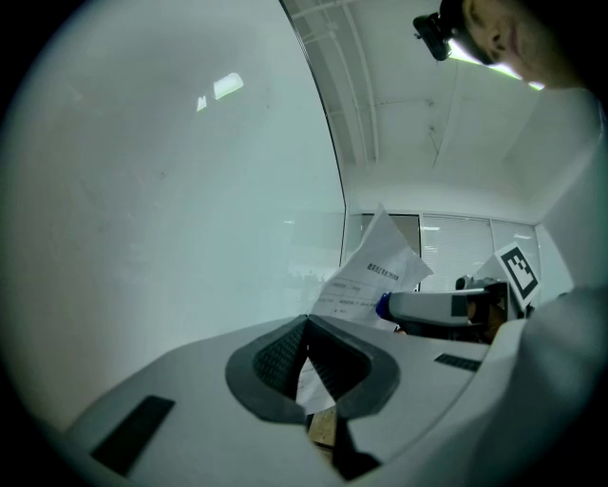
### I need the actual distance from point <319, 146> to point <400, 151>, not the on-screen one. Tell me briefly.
That's roughly 2.86 meters.

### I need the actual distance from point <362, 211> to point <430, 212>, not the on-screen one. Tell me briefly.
That's roughly 1.06 meters.

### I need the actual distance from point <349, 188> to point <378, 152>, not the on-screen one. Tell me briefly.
That's roughly 0.83 meters.

